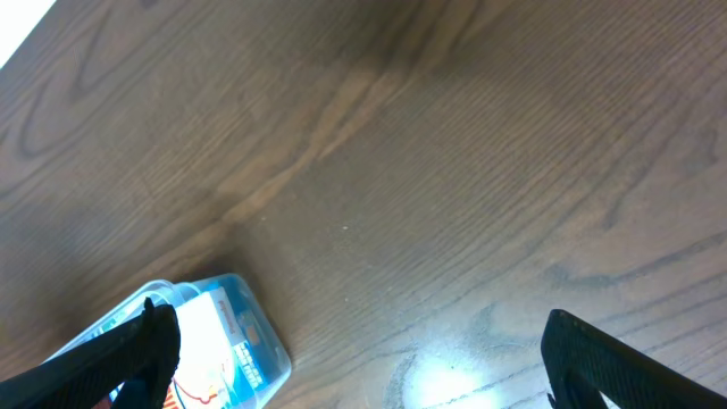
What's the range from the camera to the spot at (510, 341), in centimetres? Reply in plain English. From the viewpoint of this photo, the spot at (510, 341) is 28.6 centimetres away.
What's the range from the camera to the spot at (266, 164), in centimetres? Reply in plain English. From the viewpoint of this photo, the spot at (266, 164) is 34.2 centimetres away.
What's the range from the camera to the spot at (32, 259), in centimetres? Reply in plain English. From the viewpoint of this photo, the spot at (32, 259) is 43.1 centimetres away.
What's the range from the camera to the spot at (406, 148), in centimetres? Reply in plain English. From the viewpoint of this photo, the spot at (406, 148) is 30.6 centimetres away.
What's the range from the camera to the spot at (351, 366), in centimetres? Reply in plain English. From the viewpoint of this photo, the spot at (351, 366) is 32.2 centimetres away.
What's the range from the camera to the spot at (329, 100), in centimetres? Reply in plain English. From the viewpoint of this photo, the spot at (329, 100) is 32.3 centimetres away.
